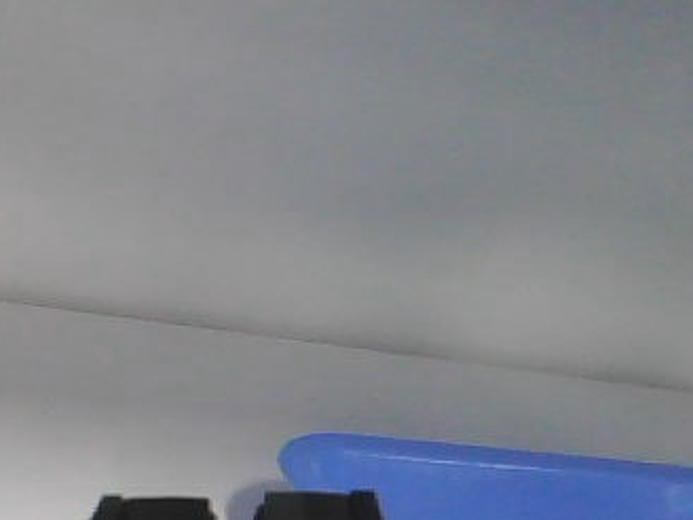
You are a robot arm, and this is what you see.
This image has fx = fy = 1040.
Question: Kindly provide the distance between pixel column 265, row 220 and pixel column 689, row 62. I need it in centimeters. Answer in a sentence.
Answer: That's roughly 26.7 centimetres.

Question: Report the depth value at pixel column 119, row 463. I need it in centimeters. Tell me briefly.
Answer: 38.3 centimetres.

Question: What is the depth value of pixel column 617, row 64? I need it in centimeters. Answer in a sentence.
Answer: Pixel column 617, row 64 sits about 62.1 centimetres away.

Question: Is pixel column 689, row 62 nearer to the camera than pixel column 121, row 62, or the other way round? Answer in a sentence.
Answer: I'd say pixel column 121, row 62.

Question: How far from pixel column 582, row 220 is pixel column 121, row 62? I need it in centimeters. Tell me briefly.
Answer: approx 29.2 centimetres

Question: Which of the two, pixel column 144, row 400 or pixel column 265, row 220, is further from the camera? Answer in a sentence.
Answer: Pixel column 265, row 220, it's more distant.

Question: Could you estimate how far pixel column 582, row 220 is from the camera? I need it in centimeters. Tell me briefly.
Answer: Somewhere near 64.4 centimetres.

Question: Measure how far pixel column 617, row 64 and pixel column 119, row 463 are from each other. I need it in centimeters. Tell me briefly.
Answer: Roughly 38.5 centimetres.

